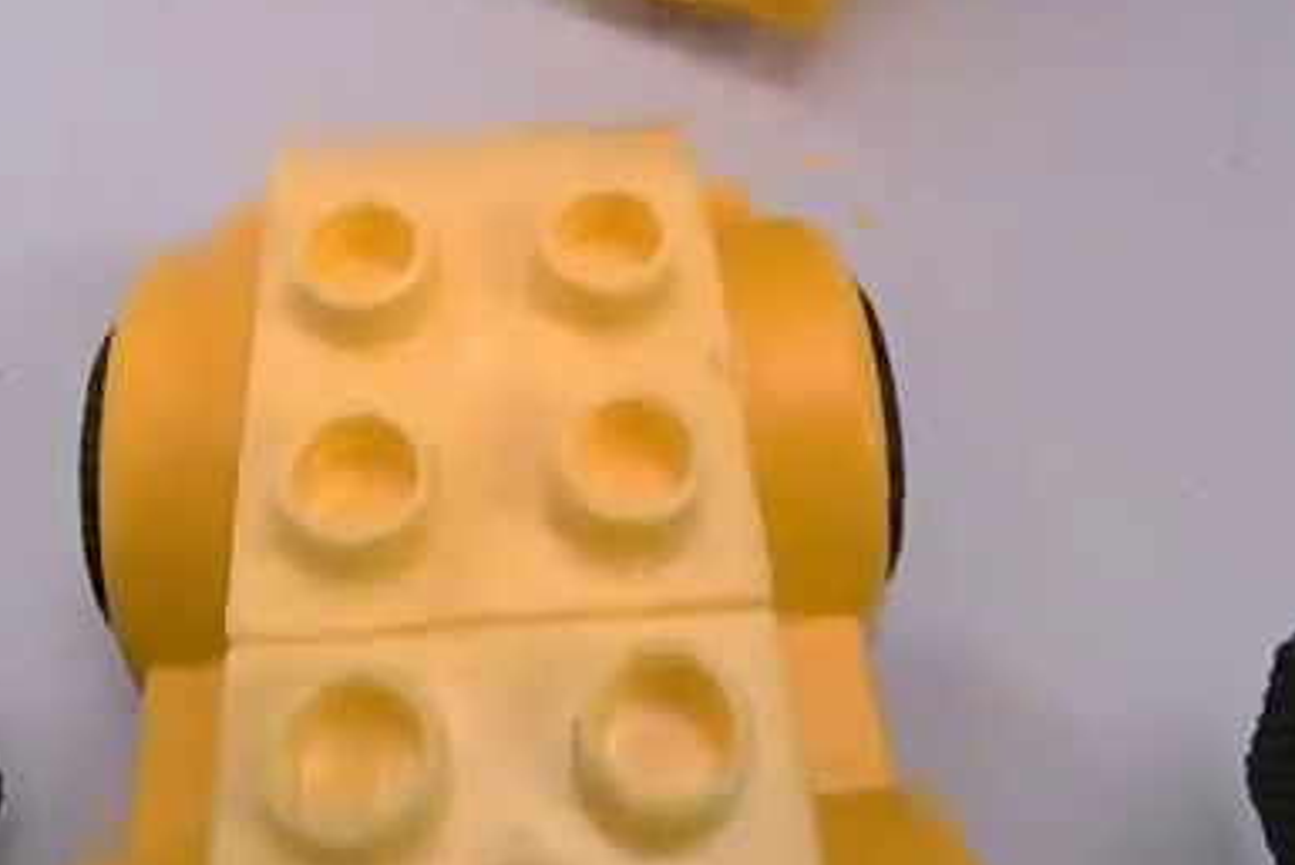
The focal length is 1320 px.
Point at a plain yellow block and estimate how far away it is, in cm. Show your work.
Pixel: (496, 833)
Opposite edges: (216, 822), (812, 822)
Size in pixels = 812 - 216 = 596 px
Real size: about 3.1 cm
Distance = focal length * real size / size in pixels = 1320 * 3.1 / 596 = 6.9 cm
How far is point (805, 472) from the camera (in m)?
0.094
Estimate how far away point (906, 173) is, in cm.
15.0
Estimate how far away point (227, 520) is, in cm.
9.0
